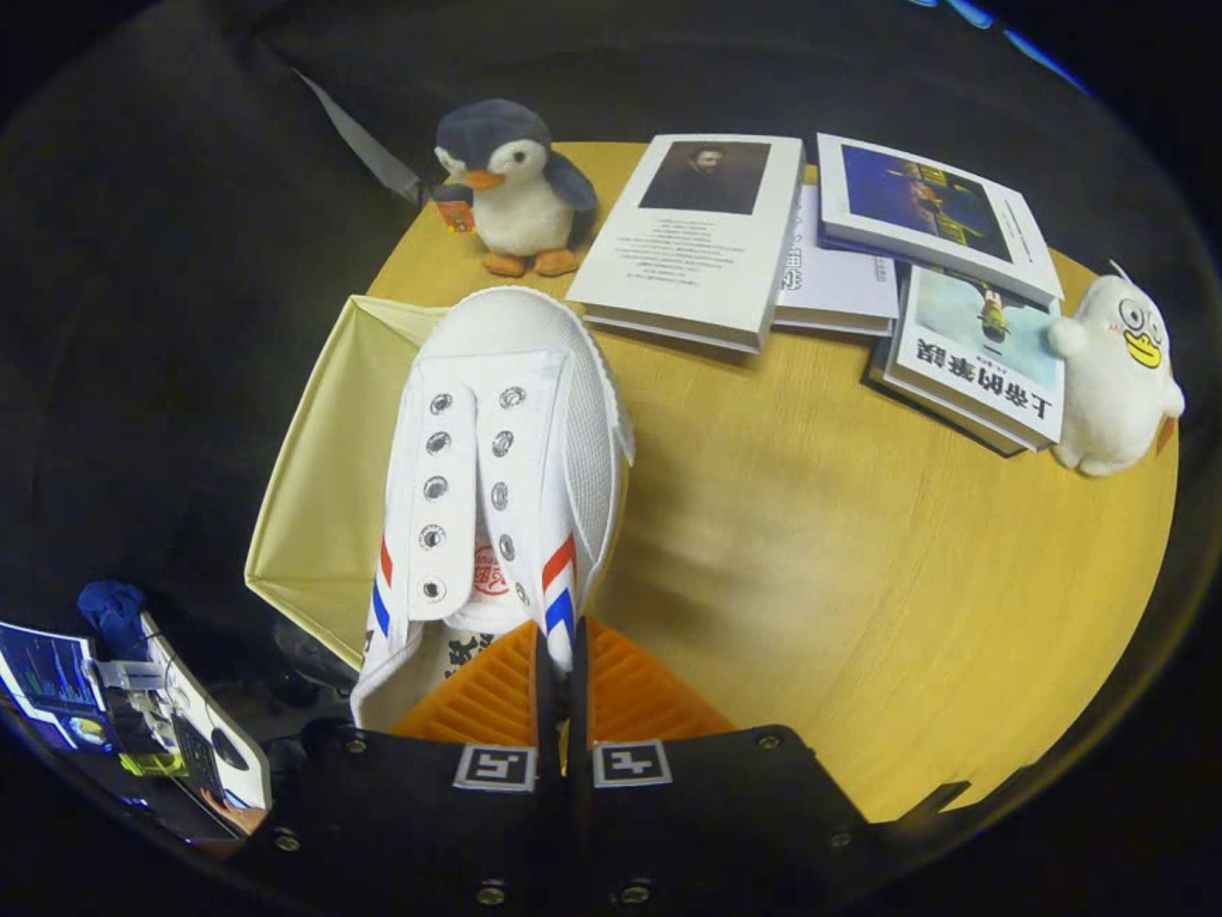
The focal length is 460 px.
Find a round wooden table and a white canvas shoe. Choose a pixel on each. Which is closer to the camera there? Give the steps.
Round wooden table: pixel (845, 551), depth ≈ 30.8 cm
White canvas shoe: pixel (493, 466), depth ≈ 14.0 cm
Depths: 14.0 < 30.8
Closer to the camera: white canvas shoe
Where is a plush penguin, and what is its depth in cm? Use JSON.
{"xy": [510, 185], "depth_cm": 34.7}
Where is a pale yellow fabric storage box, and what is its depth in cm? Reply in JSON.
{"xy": [324, 481], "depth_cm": 34.1}
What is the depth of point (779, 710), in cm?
28.4
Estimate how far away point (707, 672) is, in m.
0.316
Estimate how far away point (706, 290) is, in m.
0.319
